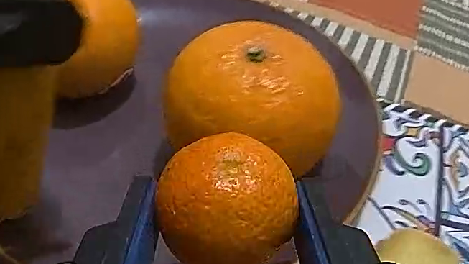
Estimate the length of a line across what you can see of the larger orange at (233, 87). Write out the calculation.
Physical span: about 6.4 cm
Edges: (168, 73), (339, 112)
Span in pixels = sqrt((339 - 168)^2 + (112 - 73)^2) = 175 px
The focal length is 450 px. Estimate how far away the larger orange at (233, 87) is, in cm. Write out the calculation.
Distance = focal length * physical span / span in pixels = 450 * 6.4 / 175 = 16.5 cm
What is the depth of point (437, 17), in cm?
68.9
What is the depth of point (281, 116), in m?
0.146
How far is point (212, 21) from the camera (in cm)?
25.6
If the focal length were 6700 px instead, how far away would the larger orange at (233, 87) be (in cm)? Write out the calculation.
Distance = focal length * physical span / span in pixels = 6700 * 6.4 / 175 = 245.0 cm
